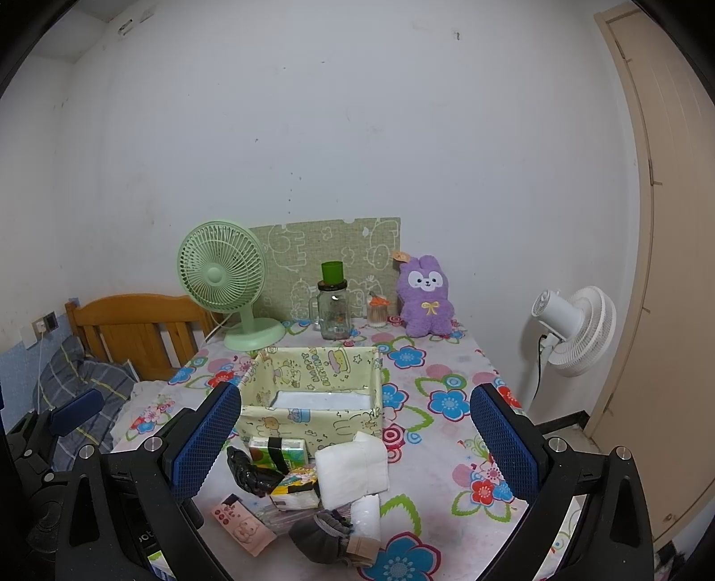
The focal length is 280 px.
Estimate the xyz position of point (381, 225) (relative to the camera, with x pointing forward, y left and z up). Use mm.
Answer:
(730, -71, 222)

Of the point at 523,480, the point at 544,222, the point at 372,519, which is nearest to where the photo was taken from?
the point at 523,480

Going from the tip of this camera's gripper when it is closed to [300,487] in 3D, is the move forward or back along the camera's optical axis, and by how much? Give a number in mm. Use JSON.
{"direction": "forward", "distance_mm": 114}

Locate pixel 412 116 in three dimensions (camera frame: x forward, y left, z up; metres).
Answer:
(0.617, -0.157, 0.521)

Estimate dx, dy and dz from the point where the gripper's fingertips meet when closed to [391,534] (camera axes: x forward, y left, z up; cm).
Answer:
(9.5, -3.9, -21.6)

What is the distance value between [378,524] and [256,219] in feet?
2.474

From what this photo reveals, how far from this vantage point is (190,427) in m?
0.073

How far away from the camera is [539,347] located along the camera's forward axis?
0.685 m

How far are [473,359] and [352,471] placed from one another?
39.8cm

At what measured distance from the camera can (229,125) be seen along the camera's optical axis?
614 mm

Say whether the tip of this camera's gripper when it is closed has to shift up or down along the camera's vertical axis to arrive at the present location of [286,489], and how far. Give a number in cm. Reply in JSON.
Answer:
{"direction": "down", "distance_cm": 16.0}

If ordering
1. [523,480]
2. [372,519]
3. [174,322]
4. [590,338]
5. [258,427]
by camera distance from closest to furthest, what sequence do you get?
1. [523,480]
2. [372,519]
3. [258,427]
4. [590,338]
5. [174,322]

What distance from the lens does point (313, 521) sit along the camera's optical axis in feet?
0.703

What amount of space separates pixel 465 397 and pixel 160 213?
38.80 inches

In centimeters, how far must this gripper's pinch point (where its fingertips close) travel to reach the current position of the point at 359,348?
31.4

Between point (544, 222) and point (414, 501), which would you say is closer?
point (414, 501)

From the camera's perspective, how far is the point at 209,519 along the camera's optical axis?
228 mm

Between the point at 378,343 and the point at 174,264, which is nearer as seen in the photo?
the point at 378,343

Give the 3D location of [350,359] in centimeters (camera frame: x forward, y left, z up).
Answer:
(44.3, 0.8, -8.6)

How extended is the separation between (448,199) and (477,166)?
0.140 m

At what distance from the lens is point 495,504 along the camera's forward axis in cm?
23.5

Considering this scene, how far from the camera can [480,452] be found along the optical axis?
12.60 inches

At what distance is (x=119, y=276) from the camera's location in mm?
760

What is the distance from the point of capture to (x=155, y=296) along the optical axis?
763 mm

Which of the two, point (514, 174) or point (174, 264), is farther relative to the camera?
point (174, 264)

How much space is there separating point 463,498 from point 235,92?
1.043 metres
